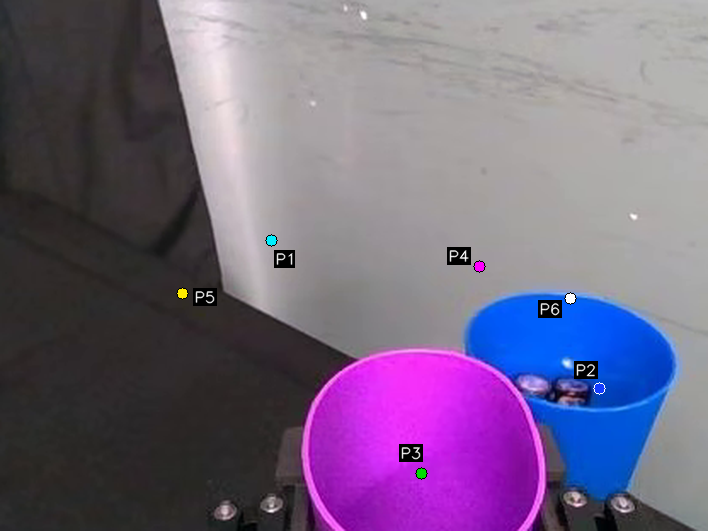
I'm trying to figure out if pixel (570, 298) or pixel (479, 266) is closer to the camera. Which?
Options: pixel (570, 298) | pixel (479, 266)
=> pixel (570, 298)
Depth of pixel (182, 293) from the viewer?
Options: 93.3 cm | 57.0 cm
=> 57.0 cm
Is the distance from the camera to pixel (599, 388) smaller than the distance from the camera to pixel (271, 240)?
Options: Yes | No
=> Yes
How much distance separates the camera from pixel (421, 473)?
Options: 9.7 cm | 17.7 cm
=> 17.7 cm
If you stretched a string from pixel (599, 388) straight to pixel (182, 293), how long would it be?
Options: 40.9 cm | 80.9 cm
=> 40.9 cm
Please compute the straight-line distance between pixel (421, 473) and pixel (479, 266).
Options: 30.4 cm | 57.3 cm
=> 57.3 cm
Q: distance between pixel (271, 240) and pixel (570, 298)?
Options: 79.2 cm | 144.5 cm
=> 79.2 cm
